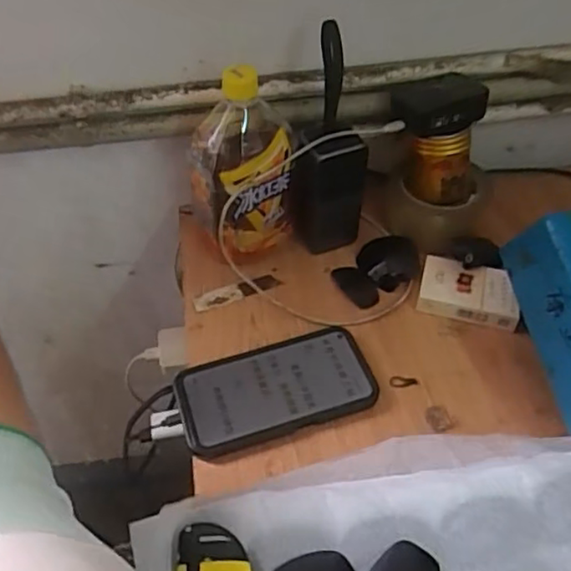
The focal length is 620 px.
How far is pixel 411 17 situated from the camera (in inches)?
25.93

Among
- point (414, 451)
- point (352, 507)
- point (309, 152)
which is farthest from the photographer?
point (309, 152)

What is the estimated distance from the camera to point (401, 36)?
69.2cm

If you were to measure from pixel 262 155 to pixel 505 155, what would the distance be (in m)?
0.361

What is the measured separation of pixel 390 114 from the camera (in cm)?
61.0

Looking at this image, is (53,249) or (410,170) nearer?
(410,170)

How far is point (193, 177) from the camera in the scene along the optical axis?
584 millimetres

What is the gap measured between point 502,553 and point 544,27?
1.900 ft

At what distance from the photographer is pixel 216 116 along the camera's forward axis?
1.919 ft

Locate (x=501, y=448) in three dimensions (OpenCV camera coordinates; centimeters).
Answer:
(13.8, 10.4, 42.0)

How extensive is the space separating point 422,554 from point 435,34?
551mm

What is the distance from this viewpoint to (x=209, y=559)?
331 mm

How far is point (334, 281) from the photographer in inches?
25.57

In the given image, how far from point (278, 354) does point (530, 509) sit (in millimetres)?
246

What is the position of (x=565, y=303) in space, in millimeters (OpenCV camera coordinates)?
(207, 12, 482)

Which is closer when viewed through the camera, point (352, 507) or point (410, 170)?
point (352, 507)

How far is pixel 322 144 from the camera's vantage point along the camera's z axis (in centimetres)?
56.9

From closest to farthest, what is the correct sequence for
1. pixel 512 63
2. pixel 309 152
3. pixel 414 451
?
pixel 414 451 < pixel 309 152 < pixel 512 63

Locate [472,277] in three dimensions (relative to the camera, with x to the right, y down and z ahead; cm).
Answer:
(17.9, -0.9, 61.5)

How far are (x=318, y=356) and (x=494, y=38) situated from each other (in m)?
0.429

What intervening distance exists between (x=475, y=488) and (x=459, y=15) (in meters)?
0.497

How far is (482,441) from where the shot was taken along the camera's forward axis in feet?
1.413
